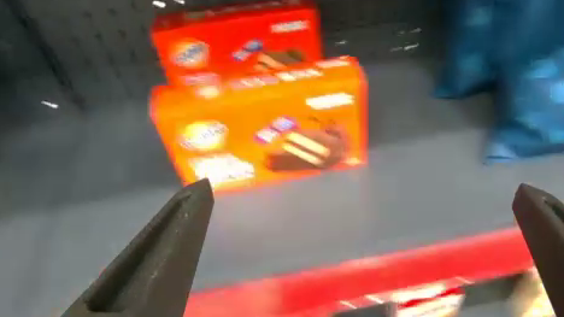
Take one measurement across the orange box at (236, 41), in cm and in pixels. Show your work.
Physical size ≈ 16.5 cm
Opposite edges: (157, 52), (319, 30)
Size in the image = √((319 − 157)² + (52 − 30)²) = 163 px
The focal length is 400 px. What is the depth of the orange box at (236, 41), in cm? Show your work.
Depth = focal length × physical size / size in the image = 400 × 16.5 / 163 = 40.5 cm
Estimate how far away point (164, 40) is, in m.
0.391
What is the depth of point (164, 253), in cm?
9.0
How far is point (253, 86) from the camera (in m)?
0.311
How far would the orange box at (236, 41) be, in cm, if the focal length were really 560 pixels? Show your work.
Depth = focal length × physical size / size in the image = 560 × 16.5 / 163 = 56.7 cm
